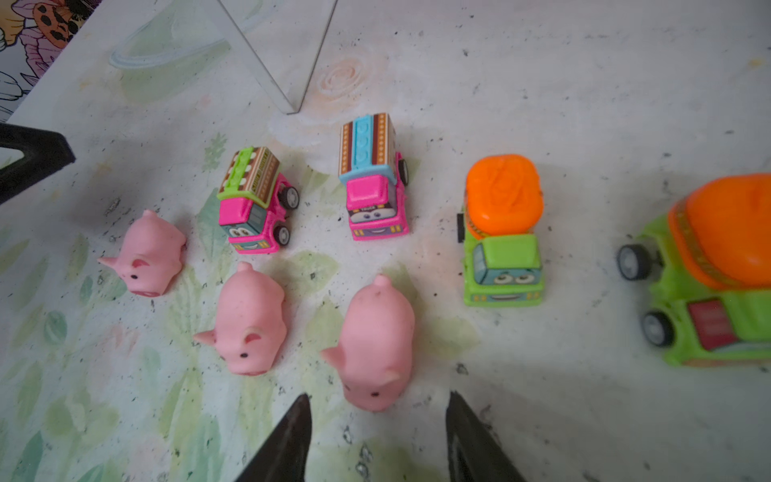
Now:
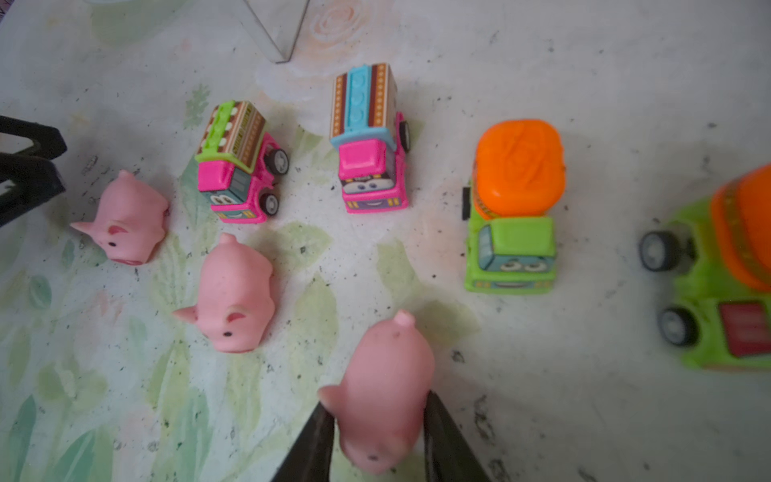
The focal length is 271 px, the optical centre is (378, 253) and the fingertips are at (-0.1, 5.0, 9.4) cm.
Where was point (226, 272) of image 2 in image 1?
[244, 296]
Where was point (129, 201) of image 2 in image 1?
[152, 237]
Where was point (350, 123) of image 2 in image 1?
[356, 162]
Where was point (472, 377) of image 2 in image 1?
[476, 388]
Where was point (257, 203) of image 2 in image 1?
[271, 234]
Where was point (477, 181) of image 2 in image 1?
[468, 206]
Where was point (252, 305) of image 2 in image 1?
[267, 327]
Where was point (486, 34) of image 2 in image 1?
[470, 86]
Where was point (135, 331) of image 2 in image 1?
[148, 361]
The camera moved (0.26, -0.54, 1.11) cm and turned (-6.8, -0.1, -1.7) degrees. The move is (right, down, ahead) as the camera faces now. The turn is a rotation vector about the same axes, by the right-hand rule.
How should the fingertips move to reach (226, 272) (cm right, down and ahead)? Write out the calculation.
In image 1: (244, 296)
Lens distortion: small
Without the rotation = (244, 296) rotated by (6.8, 0.1, 1.7) degrees = (245, 260)
Disparity in x = 245 - 226 = 19 px
Pixels from centre = 245 - 378 = -133 px
Depth = (focal length × move right - pixels from centre × move ahead) / disparity = (271 × 0.26 - (-133) × 1.11) / 19 = (70.46 - (-147.63)) / 19 = 218.09 / 19 = 11.5 cm
Right of the camera = (x - centre x) × depth / focal length = (226 - 378) × 11.5 / 271 = -6.5 cm
Down from the camera = (y - centre y) × depth / focal length = (272 - 253) × 11.5 / 271 = 0.8 cm
From the fingertips = (right, down, depth) - fingertips = (-6.5, 0.8, 11.5) - (-0.1, 5.0, 9.4) = (-6.4, -4.2, 2.1) cm
Between the fingers? no
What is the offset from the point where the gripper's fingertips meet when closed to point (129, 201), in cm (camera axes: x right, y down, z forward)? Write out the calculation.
In image 1: (152, 237)
Lens distortion: small
Without the rotation = (152, 237) rotated by (6.8, 0.1, 1.7) degrees = (150, 198)
Disparity in x = 150 - 129 = 21 px
Pixels from centre = 150 - 378 = -228 px
Depth = (focal length × move right - pixels from centre × move ahead) / disparity = (271 × 0.26 - (-228) × 1.11) / 21 = (70.46 - (-253.08)) / 21 = 323.54 / 21 = 15.4 cm
Right of the camera ≈ -14.2 cm
Down from the camera ≈ -2.8 cm
From the fingertips = (right, down, depth) - fingertips = (-14.2, -2.8, 15.4) - (-0.1, 5.0, 9.4) = (-14.1, -7.8, 6.0) cm
Between the fingers? no
